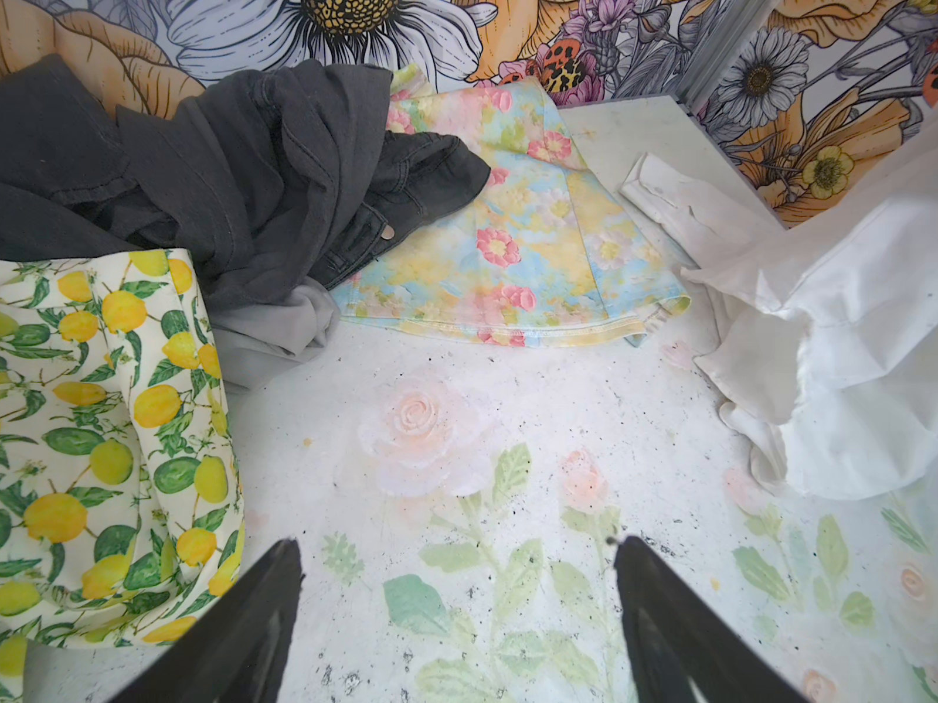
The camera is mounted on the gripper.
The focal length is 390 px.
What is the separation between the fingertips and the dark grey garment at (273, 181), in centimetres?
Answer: 37.3
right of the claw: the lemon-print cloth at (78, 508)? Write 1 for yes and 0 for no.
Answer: 0
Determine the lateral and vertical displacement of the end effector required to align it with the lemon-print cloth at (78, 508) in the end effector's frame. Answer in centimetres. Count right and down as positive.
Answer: -19.6, 7.7
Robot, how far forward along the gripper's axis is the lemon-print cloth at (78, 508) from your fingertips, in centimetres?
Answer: 8.6
